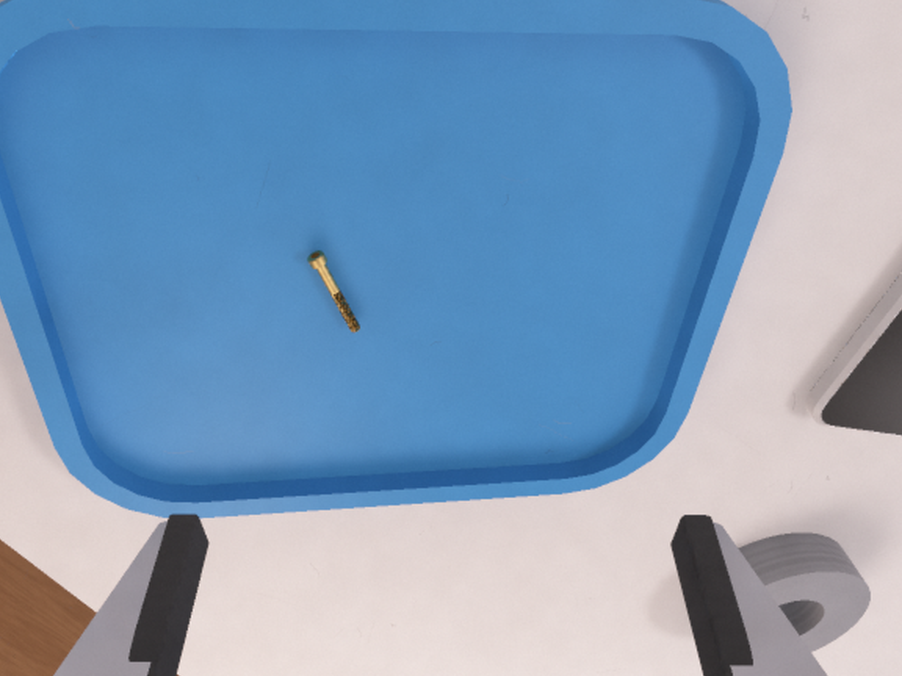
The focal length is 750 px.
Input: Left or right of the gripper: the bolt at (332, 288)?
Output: Left
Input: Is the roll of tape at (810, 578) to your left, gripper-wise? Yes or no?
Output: No
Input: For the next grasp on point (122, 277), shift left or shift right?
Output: Left
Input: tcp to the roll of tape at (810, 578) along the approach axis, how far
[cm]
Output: About 7.9 cm
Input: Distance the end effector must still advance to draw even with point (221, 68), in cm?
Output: About 8.6 cm
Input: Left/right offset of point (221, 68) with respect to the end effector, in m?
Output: Left: 0.047 m
